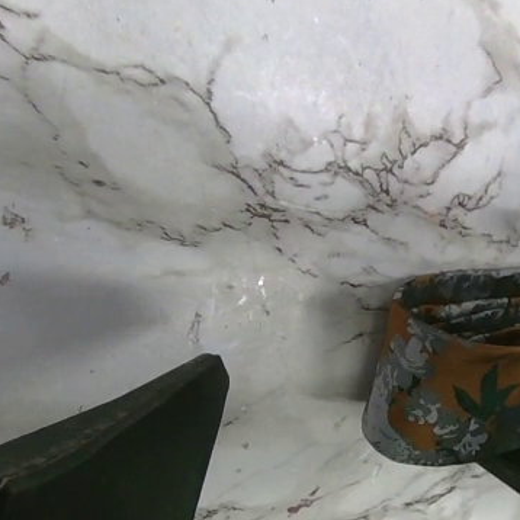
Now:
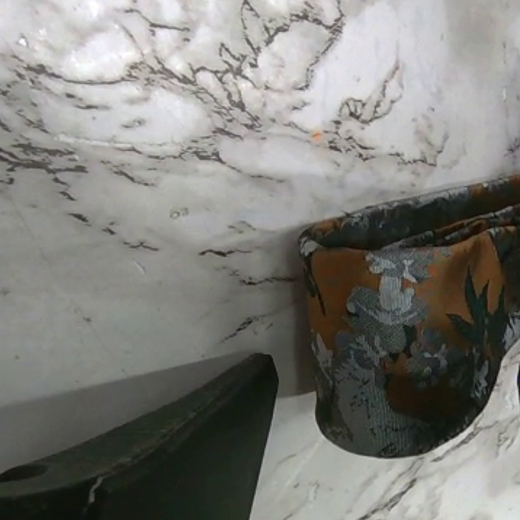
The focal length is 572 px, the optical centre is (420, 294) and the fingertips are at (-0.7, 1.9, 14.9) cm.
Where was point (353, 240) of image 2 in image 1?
[440, 293]
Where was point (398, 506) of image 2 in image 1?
[437, 504]
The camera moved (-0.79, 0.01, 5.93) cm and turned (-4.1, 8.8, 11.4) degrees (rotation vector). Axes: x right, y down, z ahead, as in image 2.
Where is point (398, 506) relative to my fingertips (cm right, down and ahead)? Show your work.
Same point in image 1: (437, 504)
Lens distortion: small
Corrected for the turn = (437, 504) rotated by (4.1, -8.8, -11.4) degrees = (386, 461)
Disparity in y = 461 - 506 = -45 px
Pixels from centre = 461 - 294 = 167 px
Depth = (focal length · move down - pixels from centre · move ahead) / disparity = (572 · 0.01 - 167 · 5.93) / (-45) = (5.72 - 990.31) / (-45) = -984.59 / (-45) = 21.9 cm
Right of the camera = (x - centre x) · depth / focal length = (398 - 420) · 21.9 / 572 = -0.8 cm
Down from the camera = (y - centre y) · depth / focal length = (506 - 294) · 21.9 / 572 = 8.1 cm
Offset = (right, down, depth) - fingertips = (-0.8, 8.1, 21.9) - (-0.7, 1.9, 14.9) = (-0.1, 6.2, 7.0) cm
Between the fingers? no
